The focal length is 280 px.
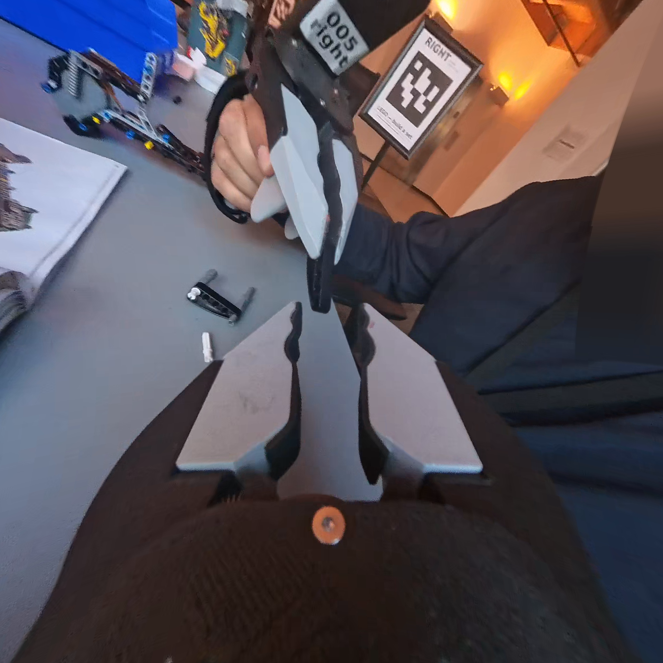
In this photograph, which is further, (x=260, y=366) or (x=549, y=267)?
(x=549, y=267)

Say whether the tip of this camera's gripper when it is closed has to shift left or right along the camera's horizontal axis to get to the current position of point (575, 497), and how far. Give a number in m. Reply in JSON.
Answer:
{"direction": "right", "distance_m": 0.175}

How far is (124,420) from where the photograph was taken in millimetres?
142

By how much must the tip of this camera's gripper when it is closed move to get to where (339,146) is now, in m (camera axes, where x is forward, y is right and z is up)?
(0.041, 0.006, 0.114)

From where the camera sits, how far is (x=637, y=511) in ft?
0.587

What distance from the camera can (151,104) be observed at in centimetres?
40.3

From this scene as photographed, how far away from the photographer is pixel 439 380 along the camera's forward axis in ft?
0.282

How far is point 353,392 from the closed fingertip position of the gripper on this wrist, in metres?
0.111

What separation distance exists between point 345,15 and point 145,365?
0.800ft

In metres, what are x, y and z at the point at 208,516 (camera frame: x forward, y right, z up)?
(0.051, -0.022, -0.034)

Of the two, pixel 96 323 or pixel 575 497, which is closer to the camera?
pixel 96 323

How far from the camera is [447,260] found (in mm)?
368

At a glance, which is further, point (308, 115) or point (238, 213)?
point (238, 213)

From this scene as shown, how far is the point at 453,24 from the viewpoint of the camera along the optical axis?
4.240 metres

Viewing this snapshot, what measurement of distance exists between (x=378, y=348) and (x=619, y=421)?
230 millimetres

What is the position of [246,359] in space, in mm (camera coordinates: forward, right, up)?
(94, -29, -10)

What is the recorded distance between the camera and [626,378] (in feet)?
0.689

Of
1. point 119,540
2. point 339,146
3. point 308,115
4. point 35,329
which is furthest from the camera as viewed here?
point 339,146

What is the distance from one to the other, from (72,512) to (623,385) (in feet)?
1.119

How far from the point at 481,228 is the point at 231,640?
0.398 meters

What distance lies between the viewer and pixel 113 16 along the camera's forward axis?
352 mm

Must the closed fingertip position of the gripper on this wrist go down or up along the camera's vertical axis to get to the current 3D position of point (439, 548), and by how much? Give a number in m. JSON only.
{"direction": "down", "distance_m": 0.052}

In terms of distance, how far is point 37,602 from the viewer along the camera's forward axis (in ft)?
0.313

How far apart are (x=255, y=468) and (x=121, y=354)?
0.469 ft

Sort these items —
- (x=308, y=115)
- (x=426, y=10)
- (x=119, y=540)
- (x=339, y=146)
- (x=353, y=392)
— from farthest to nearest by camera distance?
1. (x=426, y=10)
2. (x=353, y=392)
3. (x=339, y=146)
4. (x=308, y=115)
5. (x=119, y=540)

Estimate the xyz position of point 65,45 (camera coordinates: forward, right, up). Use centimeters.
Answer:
(36.6, -35.0, 37.7)

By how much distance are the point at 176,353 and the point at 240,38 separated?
886 mm
